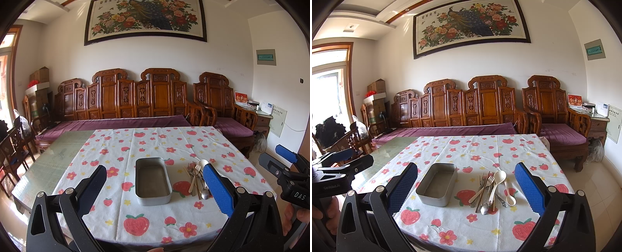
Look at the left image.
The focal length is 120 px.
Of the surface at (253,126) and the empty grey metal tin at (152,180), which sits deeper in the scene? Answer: the surface at (253,126)
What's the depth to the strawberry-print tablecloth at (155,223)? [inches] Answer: 11.5 inches
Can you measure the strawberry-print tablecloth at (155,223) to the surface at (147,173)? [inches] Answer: 9.2 inches
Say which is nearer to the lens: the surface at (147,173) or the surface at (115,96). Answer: the surface at (147,173)
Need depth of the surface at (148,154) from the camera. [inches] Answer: 24.9 inches
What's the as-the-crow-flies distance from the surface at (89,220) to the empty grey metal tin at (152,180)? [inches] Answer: 11.8 inches
